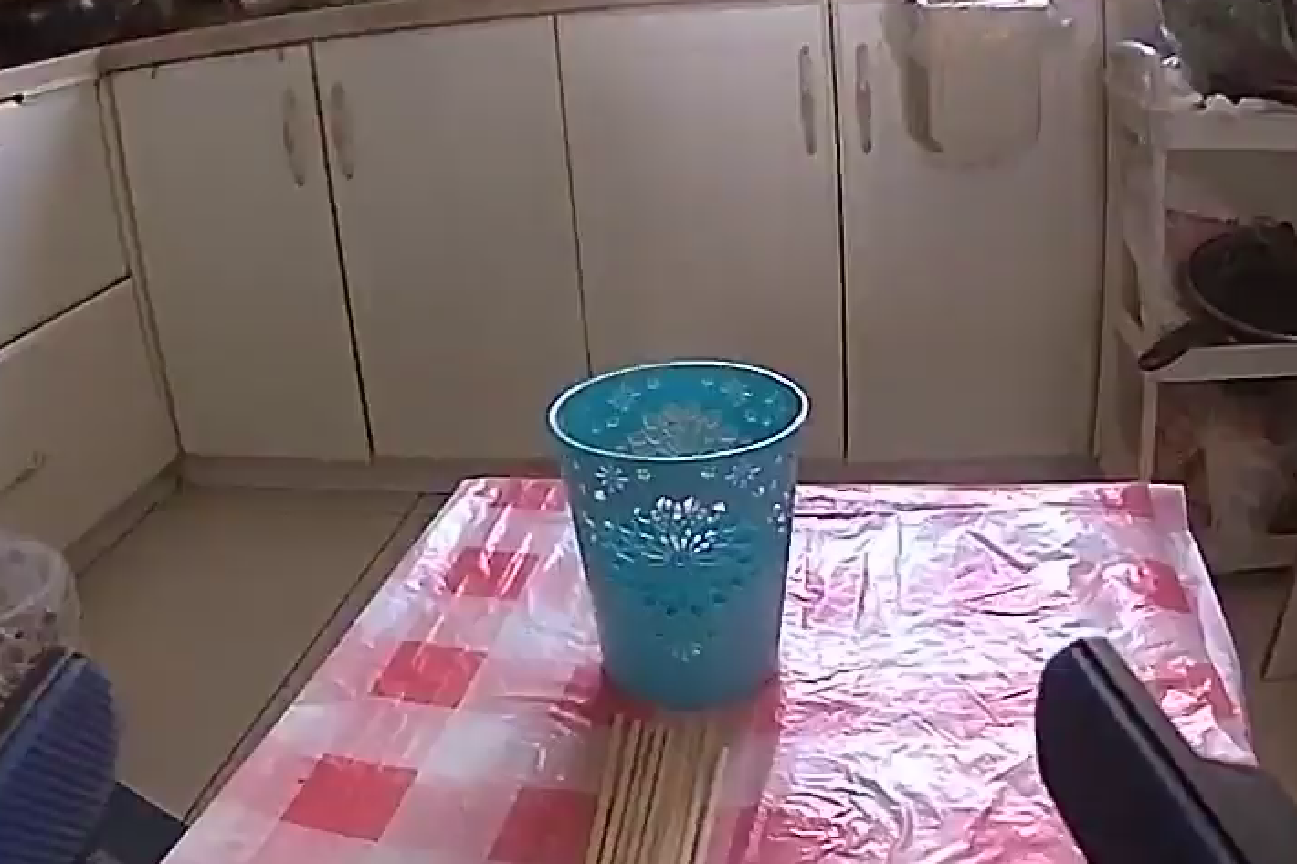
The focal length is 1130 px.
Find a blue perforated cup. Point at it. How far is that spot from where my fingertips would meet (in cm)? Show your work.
Where the fingertips would meet: pixel (583, 657), depth ≈ 12.9 cm
Blue perforated cup: pixel (662, 503), depth ≈ 52.6 cm
Ahead = object depth − fingertip depth = 52.6 − 12.9 = 39.7 cm
Right of the fingertips ≈ 4.0 cm
Down from the fingertips ≈ 3.7 cm
Total distance = √(ahead² + right² + down²) = √(39.7² + 4.0² + 3.7²) = 40.1 cm
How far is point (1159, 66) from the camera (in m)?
1.117
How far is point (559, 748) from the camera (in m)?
0.551
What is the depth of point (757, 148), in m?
1.456
